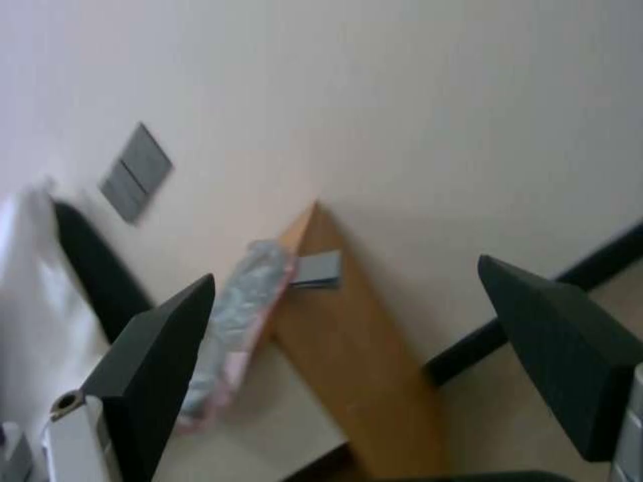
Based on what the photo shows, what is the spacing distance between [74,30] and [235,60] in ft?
1.09

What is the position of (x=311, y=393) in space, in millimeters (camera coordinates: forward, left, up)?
(401, 14, -143)

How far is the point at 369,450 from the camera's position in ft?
1.37

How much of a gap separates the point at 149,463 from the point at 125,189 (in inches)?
30.26

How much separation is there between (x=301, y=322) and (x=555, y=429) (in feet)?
1.48

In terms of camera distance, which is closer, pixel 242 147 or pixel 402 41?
pixel 402 41

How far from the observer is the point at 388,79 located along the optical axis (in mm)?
572

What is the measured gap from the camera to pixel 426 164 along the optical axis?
60.7cm

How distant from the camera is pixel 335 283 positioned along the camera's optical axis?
1.346ft

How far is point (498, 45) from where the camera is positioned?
52.7 cm

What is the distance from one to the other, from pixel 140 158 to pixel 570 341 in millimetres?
782

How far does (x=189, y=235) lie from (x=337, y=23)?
0.47 metres

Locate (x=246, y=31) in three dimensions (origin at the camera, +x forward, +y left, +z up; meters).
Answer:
(0.586, 0.137, 0.280)

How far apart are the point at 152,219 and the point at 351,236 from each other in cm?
45.7

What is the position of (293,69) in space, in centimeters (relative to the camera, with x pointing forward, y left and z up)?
(59.3, 5.4, 23.1)

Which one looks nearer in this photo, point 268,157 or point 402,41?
point 402,41

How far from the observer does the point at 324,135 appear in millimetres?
622

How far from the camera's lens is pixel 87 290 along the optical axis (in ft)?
2.37

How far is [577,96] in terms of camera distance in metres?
0.53

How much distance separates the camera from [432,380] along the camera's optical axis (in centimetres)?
73.0
